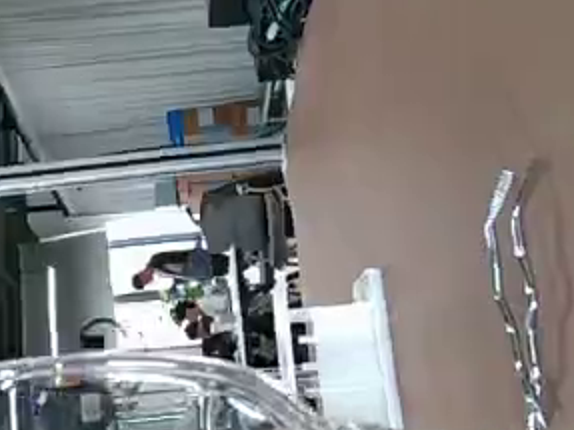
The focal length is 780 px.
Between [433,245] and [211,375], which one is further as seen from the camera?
[433,245]

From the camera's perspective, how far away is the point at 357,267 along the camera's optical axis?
84.0 cm

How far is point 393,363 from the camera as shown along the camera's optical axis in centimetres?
72.5

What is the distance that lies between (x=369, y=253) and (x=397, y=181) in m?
0.134

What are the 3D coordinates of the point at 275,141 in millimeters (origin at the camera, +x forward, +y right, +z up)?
(1352, -24, 125)

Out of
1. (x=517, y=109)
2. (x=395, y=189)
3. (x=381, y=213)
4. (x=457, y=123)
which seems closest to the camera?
(x=517, y=109)

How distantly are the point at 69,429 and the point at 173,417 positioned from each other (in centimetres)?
2.0

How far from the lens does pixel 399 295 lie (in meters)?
0.685

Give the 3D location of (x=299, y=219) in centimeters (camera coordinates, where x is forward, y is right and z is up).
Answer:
(123.7, 1.6, -0.7)

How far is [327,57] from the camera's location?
910mm

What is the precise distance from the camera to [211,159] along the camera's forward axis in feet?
4.331

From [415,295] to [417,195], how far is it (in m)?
0.083

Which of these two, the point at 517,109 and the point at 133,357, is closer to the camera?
the point at 133,357

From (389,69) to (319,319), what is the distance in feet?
0.804

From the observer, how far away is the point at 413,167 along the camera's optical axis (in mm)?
618

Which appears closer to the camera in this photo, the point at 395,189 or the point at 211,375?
the point at 211,375

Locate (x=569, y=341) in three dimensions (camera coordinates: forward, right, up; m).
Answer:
(0.388, 0.132, -0.061)

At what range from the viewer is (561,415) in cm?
40.0

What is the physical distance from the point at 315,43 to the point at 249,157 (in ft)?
1.307

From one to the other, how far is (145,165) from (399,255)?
723 millimetres

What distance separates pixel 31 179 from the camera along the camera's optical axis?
1276 millimetres

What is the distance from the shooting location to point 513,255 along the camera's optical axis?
1.444 ft

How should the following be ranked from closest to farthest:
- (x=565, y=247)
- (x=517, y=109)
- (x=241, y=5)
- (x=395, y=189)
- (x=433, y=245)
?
1. (x=565, y=247)
2. (x=517, y=109)
3. (x=433, y=245)
4. (x=395, y=189)
5. (x=241, y=5)
